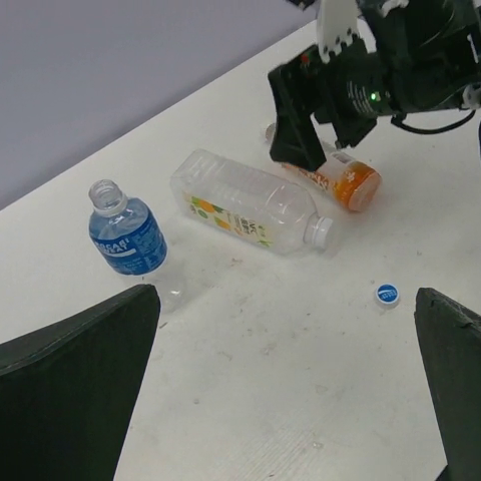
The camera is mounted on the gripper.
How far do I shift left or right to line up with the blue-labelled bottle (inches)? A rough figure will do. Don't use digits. left seven inches
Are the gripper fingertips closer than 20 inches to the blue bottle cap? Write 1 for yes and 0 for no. 1
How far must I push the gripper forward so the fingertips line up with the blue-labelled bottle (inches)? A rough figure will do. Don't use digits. eight inches
